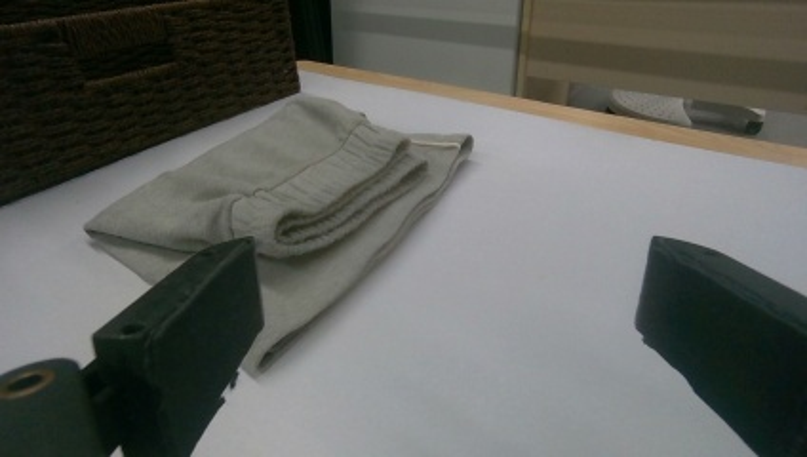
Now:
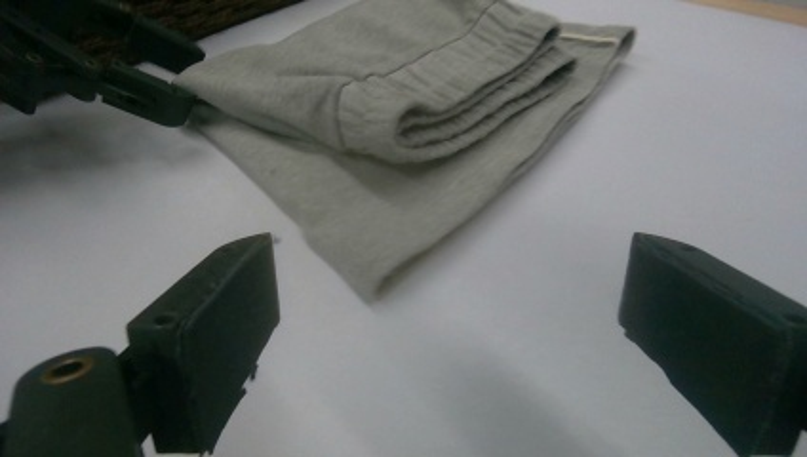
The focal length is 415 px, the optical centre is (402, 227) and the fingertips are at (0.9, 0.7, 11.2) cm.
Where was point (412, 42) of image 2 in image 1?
[295, 160]
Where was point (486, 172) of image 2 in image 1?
[354, 257]
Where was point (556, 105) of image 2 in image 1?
[412, 198]
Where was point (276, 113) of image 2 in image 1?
[180, 232]
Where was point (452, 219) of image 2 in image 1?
[324, 299]
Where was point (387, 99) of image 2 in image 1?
[267, 209]
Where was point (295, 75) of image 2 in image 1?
[197, 194]
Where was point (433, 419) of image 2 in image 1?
out of view
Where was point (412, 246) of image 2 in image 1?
[290, 325]
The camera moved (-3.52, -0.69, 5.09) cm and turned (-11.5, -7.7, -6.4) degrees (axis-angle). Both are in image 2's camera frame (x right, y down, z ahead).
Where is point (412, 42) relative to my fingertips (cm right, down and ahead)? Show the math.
Same point in image 1: (295, 160)
Lens distortion: small
With the camera's turn undone = (295, 160) rotated by (11.5, 7.7, 6.4) degrees = (362, 64)
Shift in x = 362 - 412 = -50 px
Pixels from centre = 362 - 402 = -40 px
Depth = (focal length * move right - pixels from centre * move ahead) / shift = (415 * (-3.52) - (-40) * 5.09) / (-50) = (-1460.8 - (-203.6)) / (-50) = -1257.2 / (-50) = 25.1 cm
Right of the camera = (x - centre x) * depth / focal length = (412 - 402) * 25.1 / 415 = 0.6 cm
Down from the camera = (y - centre y) * depth / focal length = (42 - 227) * 25.1 / 415 = -11.2 cm
From the fingertips = (right, down, depth) - fingertips = (0.6, -11.2, 25.1) - (0.9, 0.7, 11.2) = (-0.3, -11.9, 13.9) cm
Between the fingers? no
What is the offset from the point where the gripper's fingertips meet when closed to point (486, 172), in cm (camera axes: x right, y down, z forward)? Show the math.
Same point in image 1: (354, 257)
Lens distortion: small
With the camera's turn undone = (354, 257) rotated by (11.5, 7.7, 6.4) degrees = (412, 171)
Shift in x = 412 - 486 = -74 px
Pixels from centre = 412 - 402 = 10 px
Depth = (focal length * move right - pixels from centre * move ahead) / shift = (415 * (-3.52) - 10 * 5.09) / (-74) = (-1460.8 - 50.9) / (-74) = -1511.7 / (-74) = 20.4 cm
Right of the camera = (x - centre x) * depth / focal length = (486 - 402) * 20.4 / 415 = 4.1 cm
Down from the camera = (y - centre y) * depth / focal length = (172 - 227) * 20.4 / 415 = -2.7 cm
From the fingertips = (right, down, depth) - fingertips = (4.1, -2.7, 20.4) - (0.9, 0.7, 11.2) = (3.2, -3.4, 9.2) cm
Between the fingers? no
